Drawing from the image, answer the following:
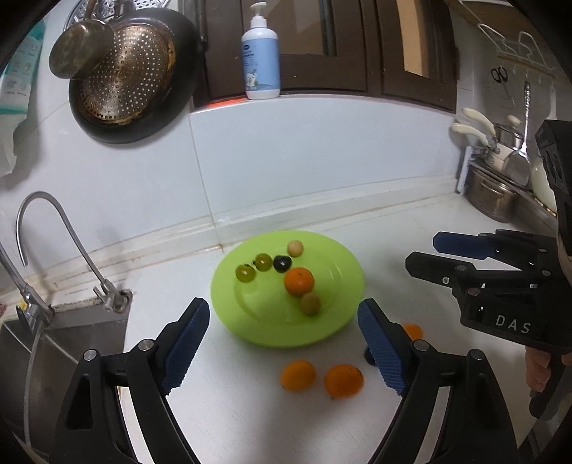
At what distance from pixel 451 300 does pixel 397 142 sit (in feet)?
1.117

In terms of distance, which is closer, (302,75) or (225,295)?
(225,295)

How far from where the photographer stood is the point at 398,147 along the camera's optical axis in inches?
16.04

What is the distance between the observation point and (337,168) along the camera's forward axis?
1.310 feet

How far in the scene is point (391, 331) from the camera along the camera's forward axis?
79 millimetres

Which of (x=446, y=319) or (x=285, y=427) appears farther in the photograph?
(x=446, y=319)

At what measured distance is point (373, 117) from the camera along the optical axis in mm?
353

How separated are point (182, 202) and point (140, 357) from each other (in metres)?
0.329

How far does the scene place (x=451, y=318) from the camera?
23.2 cm

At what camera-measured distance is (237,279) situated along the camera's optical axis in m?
0.319

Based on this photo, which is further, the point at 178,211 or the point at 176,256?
the point at 176,256

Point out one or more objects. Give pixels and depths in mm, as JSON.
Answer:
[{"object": "counter", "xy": [232, 410], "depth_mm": 177}]

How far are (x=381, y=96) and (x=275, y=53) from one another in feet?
0.910

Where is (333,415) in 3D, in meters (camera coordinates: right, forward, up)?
(0.051, 0.168, -0.177)

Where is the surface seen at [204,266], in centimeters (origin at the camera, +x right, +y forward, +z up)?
(-13.7, 36.4, -4.2)

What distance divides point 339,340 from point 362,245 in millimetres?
190

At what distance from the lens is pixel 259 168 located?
1.167 ft

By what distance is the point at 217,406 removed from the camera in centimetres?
18.1
